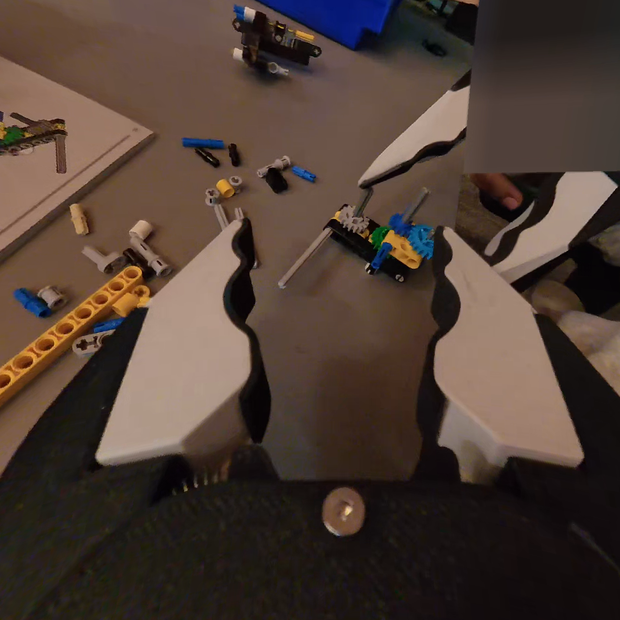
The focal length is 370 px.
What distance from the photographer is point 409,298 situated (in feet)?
0.703

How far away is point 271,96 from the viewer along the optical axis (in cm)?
27.1

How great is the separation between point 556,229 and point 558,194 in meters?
0.017

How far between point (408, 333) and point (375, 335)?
20mm

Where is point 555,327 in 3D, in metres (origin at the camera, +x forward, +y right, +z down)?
(0.082, 0.058, 0.004)

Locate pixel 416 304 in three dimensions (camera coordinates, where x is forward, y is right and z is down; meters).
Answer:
(0.214, 0.065, -0.005)

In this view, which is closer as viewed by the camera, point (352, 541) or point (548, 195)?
point (352, 541)

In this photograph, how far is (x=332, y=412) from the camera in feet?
0.572

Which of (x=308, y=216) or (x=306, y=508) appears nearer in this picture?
(x=306, y=508)

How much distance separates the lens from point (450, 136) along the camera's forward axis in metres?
0.161

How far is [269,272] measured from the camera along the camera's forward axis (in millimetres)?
200

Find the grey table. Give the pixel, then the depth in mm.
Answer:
(126, 12), 271 mm

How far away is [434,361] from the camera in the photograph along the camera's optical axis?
0.078 metres

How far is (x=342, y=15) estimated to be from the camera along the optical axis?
313 millimetres

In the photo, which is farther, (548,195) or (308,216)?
(308,216)

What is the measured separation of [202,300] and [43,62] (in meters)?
0.241

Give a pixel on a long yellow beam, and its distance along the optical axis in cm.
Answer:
(21, 362), 15.1 cm

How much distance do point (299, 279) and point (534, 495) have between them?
6.17 inches

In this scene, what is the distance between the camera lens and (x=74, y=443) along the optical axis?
0.071 metres
